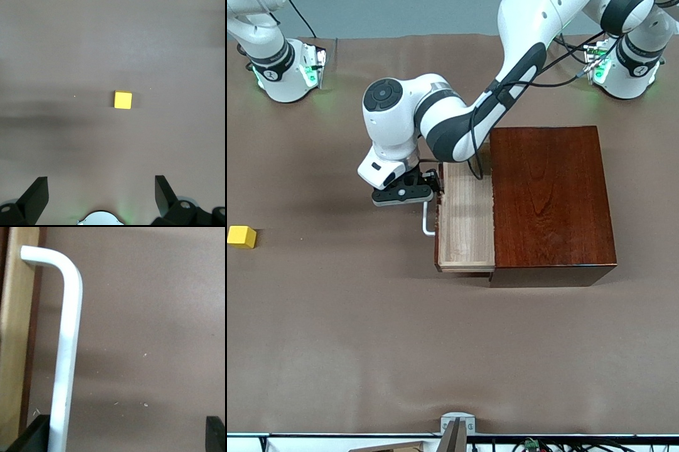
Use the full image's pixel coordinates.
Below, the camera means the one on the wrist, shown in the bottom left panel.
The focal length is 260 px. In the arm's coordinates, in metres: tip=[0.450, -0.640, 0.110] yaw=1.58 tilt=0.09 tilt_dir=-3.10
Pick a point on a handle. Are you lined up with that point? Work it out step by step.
Handle: pixel (67, 369)
Spot straight below the gripper: (137, 388)
Gap right in the image ≈ -0.029 m
Gap up in the image ≈ 0.043 m
Image right, in the arm's axes = (cos(yaw), sin(yaw)) = (cos(1.58), sin(1.58)) = (-0.009, 1.000)
Image up, in the arm's axes = (-sin(yaw), cos(yaw)) = (-1.000, -0.009)
Move = gap right · image right + gap up · image up = -0.029 · (-0.009, 1.000) + 0.043 · (-1.000, -0.009) = (-0.043, -0.029) m
Target = tip + move = (0.450, -0.640) + (-0.043, -0.029) = (0.407, -0.669) m
Distance to move = √((-0.043)² + (-0.029)²) = 0.052 m
Lined up (within 0.02 m)? 0.052 ≥ 0.02, so no
